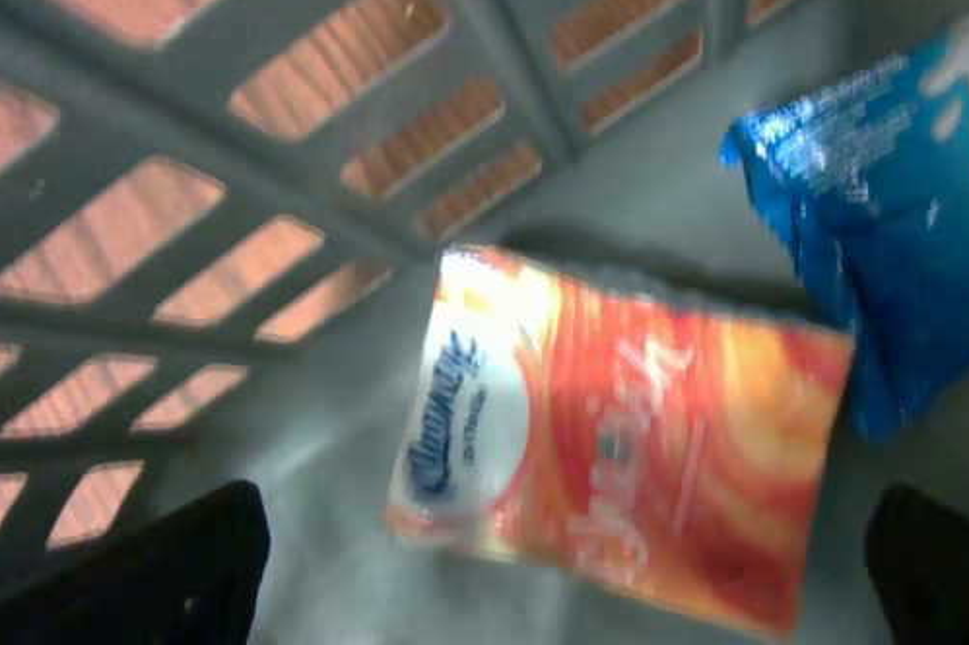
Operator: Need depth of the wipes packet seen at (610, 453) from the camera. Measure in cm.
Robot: It's roughly 10.2 centimetres from the lens.
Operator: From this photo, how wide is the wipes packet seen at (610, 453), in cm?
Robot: Approximately 6.7 centimetres.
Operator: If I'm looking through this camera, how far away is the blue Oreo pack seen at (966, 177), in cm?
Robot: It's 10.3 centimetres away.
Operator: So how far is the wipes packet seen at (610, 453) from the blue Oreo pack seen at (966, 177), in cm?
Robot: I get 7.4 centimetres.
